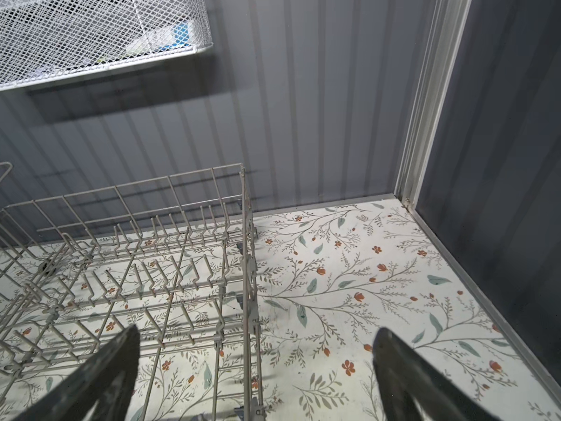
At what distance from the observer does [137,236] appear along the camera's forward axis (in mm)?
540

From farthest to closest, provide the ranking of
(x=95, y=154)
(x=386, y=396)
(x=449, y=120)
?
1. (x=95, y=154)
2. (x=449, y=120)
3. (x=386, y=396)

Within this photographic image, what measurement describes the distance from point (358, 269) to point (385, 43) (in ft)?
1.252

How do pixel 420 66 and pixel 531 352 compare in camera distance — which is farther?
pixel 420 66

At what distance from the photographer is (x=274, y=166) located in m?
0.554

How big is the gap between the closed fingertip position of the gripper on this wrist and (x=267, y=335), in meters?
0.306

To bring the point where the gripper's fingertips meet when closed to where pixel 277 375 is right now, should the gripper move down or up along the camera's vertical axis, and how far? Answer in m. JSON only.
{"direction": "down", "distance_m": 0.164}

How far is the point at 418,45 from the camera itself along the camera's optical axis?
1.450 feet

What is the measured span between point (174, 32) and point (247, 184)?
329 mm

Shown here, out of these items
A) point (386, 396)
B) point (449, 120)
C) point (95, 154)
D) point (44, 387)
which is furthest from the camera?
point (95, 154)

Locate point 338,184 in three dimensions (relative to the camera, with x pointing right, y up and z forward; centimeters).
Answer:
(13.9, 6.1, 60.0)

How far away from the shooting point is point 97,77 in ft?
1.345

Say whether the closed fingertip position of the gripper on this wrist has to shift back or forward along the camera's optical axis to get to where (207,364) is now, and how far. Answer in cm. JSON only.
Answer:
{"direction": "forward", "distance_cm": 24.9}

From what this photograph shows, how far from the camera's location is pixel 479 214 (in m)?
0.422

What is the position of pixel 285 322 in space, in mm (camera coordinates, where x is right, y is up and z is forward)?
(6, -167, 383)

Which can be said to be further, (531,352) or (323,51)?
(323,51)

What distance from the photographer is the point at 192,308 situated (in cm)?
41.3

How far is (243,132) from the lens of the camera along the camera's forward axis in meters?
0.500

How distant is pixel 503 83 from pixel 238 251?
0.489 meters

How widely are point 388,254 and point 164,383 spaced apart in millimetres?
421

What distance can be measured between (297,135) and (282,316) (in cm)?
34.0

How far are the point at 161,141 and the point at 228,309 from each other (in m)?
0.359

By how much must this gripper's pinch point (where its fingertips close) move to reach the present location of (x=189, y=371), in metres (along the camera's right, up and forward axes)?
(-0.123, -0.172, 0.243)

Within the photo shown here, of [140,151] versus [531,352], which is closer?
[531,352]

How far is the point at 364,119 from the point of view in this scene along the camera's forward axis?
1.674 feet

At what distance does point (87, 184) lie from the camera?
0.537 meters

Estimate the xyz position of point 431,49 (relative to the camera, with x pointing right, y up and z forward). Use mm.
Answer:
(263, 266, 439)
